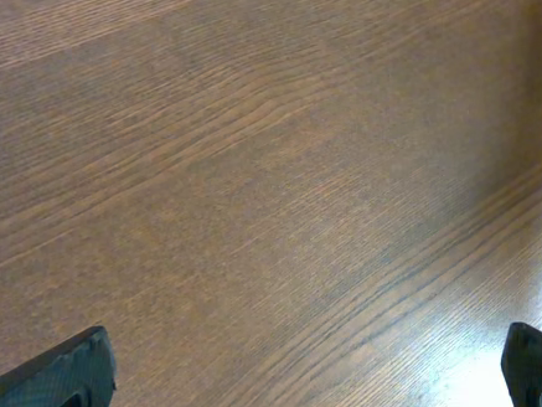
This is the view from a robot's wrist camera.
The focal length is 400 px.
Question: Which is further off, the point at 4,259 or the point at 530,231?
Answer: the point at 530,231

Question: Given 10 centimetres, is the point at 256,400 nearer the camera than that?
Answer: no

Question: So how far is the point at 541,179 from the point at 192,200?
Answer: 28 centimetres

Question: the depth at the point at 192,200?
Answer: 26 centimetres

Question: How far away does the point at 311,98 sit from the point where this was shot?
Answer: 29 centimetres

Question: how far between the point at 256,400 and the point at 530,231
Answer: 25 centimetres

